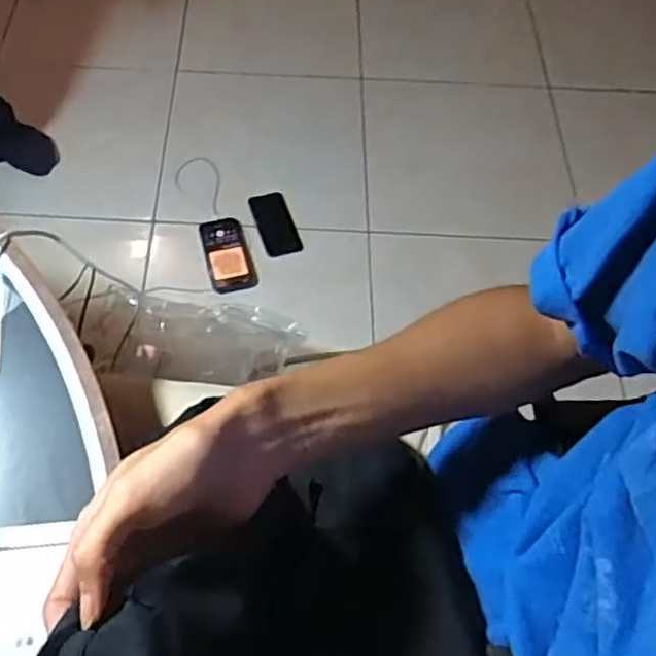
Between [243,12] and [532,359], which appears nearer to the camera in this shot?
[532,359]

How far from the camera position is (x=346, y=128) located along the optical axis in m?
1.442

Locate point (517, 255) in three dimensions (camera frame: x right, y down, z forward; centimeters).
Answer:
(33.4, -13.7, 129.6)

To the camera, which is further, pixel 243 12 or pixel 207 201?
pixel 243 12

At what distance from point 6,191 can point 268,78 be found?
22.67 inches

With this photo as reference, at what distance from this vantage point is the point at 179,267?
1.286m

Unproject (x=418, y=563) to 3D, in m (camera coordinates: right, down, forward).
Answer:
(0.057, 0.154, 0.487)

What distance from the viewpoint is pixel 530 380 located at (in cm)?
48.1

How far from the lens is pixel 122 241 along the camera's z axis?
4.078 feet

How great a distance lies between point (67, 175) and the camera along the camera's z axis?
1.266 meters

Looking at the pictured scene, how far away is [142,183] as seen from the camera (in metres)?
1.317

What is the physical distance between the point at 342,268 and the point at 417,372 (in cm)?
78.3

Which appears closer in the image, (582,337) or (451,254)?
(582,337)

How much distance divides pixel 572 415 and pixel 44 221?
974 mm

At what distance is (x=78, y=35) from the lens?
1399 mm

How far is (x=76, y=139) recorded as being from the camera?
4.129 ft

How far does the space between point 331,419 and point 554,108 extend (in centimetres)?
129.0

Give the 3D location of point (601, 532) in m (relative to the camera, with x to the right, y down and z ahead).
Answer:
(0.159, 0.119, 0.448)

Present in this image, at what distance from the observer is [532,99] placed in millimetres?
1490

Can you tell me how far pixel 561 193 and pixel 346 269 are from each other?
60.6cm

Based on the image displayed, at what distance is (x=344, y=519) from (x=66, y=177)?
39.99 inches

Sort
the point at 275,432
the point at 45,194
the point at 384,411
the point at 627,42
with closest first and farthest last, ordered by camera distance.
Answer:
the point at 275,432
the point at 384,411
the point at 45,194
the point at 627,42

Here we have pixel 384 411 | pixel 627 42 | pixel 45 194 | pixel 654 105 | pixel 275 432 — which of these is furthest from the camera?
pixel 627 42
